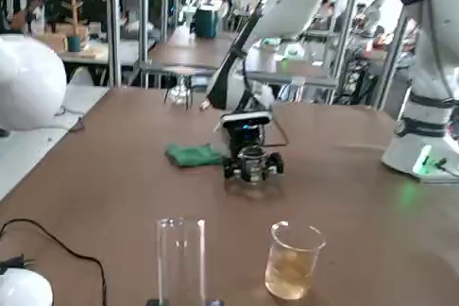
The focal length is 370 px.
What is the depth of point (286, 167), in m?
0.983
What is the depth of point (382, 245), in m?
0.697
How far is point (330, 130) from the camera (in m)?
1.291
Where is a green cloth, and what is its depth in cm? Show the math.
Pixel: (182, 157)
Edges: (166, 155), (222, 155)
Size in pixels = 222 - 166 = 56 px
Physical size ≈ 15.1 cm
Distance from the camera = focal length × physical size / size in pixels = 370 × 15.1 / 56 = 99.8 cm
